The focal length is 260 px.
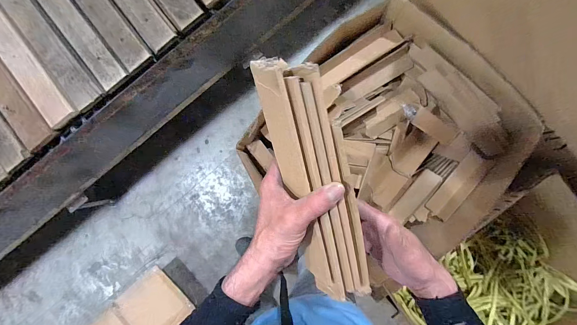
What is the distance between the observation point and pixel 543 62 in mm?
598

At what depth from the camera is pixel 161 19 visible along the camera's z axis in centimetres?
81.6

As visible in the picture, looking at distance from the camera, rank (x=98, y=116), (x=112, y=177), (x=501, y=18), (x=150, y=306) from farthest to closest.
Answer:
(x=112, y=177) → (x=150, y=306) → (x=98, y=116) → (x=501, y=18)

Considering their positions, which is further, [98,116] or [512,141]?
[98,116]

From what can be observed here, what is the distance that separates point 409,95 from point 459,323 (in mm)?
638

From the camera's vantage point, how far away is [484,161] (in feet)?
2.52

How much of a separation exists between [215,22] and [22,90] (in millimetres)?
645

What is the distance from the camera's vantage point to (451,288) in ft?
1.06

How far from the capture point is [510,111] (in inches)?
27.76

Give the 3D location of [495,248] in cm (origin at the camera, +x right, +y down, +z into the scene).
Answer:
(78.3, 32.4, 99.8)

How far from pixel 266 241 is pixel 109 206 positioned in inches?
59.66

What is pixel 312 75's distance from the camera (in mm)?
219

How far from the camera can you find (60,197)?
1.12 metres

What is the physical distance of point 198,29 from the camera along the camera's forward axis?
33.46 inches

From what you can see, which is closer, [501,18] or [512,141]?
[501,18]

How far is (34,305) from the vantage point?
1.49 metres

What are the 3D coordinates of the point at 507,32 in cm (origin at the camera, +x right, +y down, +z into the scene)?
(50.5, -30.0, 60.9)

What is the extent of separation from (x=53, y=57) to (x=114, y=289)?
1.21 meters

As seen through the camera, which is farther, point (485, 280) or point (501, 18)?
point (485, 280)

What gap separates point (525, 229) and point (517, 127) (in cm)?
47.3

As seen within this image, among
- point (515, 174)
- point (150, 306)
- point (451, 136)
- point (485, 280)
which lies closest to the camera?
point (515, 174)

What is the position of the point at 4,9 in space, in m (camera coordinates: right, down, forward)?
(-0.891, -0.479, 0.826)

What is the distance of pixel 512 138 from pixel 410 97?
11.22 inches
